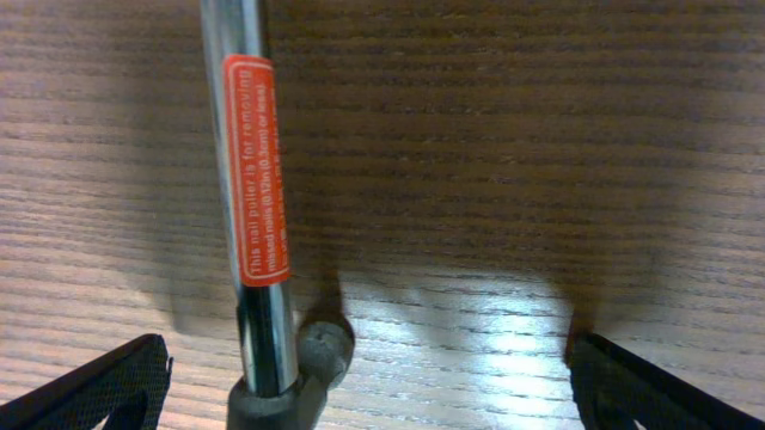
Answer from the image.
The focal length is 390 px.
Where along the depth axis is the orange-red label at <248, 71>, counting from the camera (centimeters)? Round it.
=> approximately 5 cm
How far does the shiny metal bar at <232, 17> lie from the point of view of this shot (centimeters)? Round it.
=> approximately 5 cm
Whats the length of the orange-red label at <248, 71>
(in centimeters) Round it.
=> approximately 3 cm
